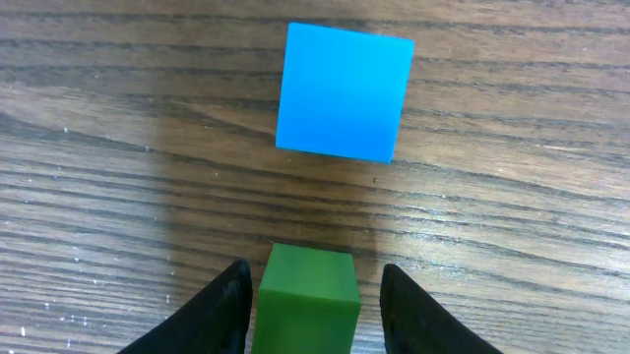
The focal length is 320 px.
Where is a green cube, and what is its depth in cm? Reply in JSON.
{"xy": [307, 294], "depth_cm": 8.0}
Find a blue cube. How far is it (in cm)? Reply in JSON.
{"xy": [344, 90], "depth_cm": 7.0}
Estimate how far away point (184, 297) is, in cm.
11.0
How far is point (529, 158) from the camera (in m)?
0.098
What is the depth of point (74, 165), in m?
0.100
